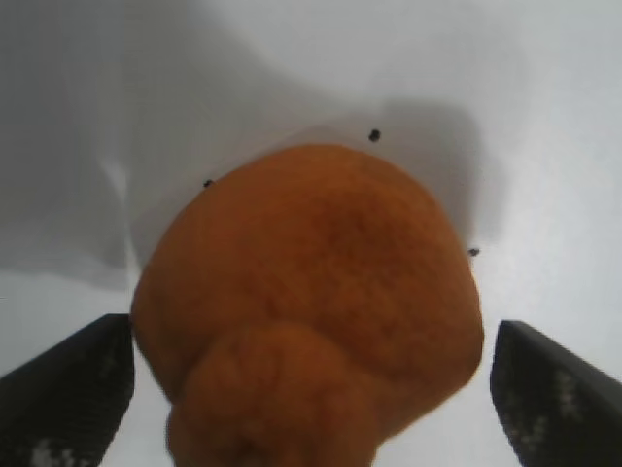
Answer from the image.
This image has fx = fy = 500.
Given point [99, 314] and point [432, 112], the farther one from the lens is point [99, 314].
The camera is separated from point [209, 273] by 10 cm.
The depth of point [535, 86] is 12 cm.
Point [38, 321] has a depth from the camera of 15 cm.
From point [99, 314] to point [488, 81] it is 12 cm.
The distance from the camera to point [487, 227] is 13 cm.
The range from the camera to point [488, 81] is 12 cm.
